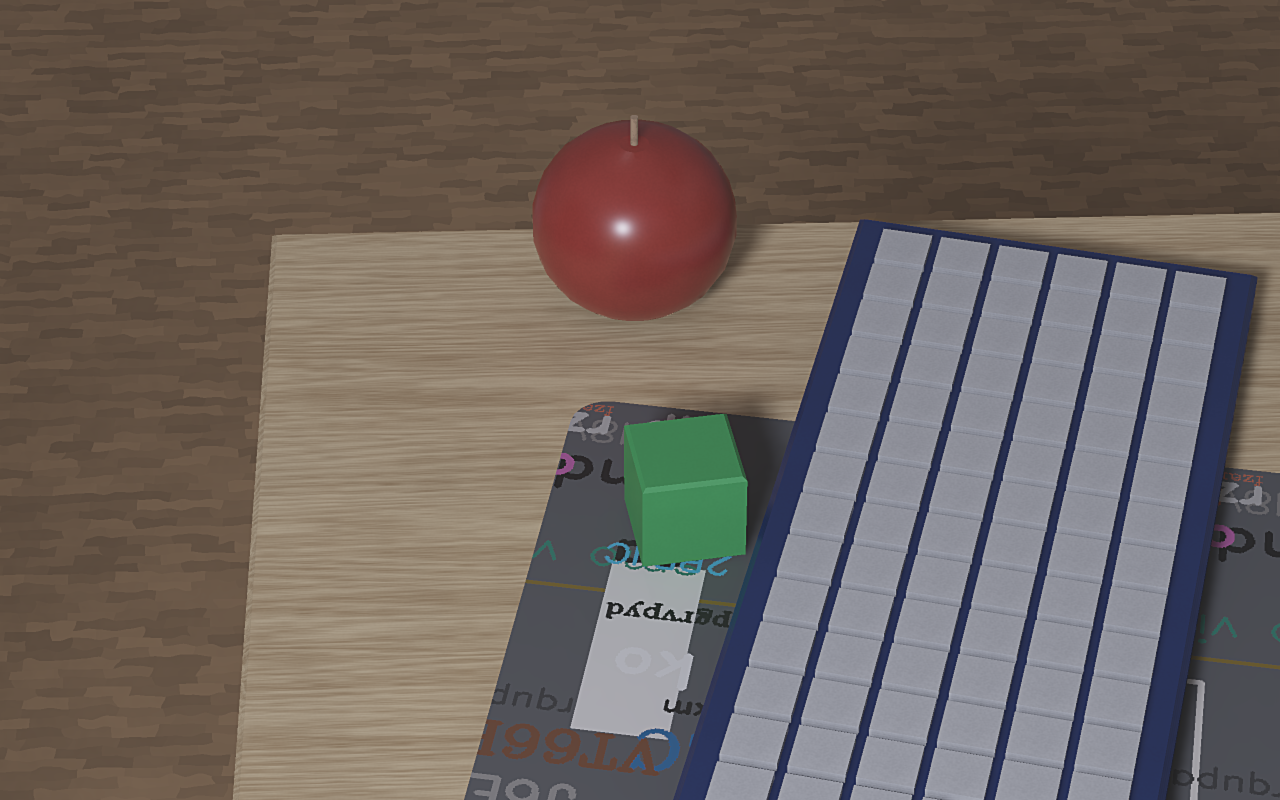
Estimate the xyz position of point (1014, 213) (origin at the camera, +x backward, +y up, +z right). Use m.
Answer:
(-2.579, 0.134, 0.270)

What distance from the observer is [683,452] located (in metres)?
1.05

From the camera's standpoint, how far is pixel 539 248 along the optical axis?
1.14 m

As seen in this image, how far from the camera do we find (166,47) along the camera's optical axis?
274.0 centimetres

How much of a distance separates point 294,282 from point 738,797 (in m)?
0.28

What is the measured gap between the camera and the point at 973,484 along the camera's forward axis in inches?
41.89

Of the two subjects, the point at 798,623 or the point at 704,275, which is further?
the point at 704,275

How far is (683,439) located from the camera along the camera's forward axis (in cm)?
105.8

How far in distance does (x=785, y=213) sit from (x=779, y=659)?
5.206 ft

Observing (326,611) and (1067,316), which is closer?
(326,611)

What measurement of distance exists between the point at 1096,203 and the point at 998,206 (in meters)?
0.07

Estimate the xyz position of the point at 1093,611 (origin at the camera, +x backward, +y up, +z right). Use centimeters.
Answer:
(-102.2, -6.0, 13.0)

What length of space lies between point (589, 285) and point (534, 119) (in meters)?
1.56

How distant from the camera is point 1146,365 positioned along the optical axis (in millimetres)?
1107

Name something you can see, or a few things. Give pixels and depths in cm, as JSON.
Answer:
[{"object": "cube", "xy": [685, 490], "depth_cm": 104.3}]

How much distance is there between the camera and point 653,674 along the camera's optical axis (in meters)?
1.03

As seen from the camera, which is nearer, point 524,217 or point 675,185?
point 675,185

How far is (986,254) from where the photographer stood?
1150mm
